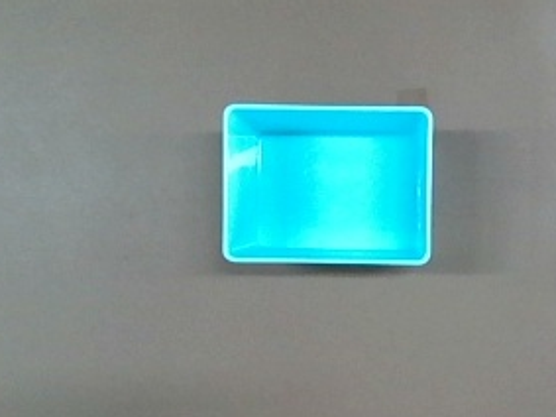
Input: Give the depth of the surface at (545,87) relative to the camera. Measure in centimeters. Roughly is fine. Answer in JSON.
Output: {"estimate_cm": 57}
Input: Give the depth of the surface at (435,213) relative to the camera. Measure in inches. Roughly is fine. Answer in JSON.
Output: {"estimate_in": 23}
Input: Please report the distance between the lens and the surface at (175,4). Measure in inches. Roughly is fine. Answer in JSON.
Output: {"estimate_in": 25}
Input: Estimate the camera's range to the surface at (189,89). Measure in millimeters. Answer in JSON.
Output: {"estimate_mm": 619}
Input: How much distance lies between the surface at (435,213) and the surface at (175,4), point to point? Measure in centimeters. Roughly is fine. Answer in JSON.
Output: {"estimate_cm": 25}
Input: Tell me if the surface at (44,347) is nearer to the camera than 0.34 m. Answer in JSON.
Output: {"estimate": false}
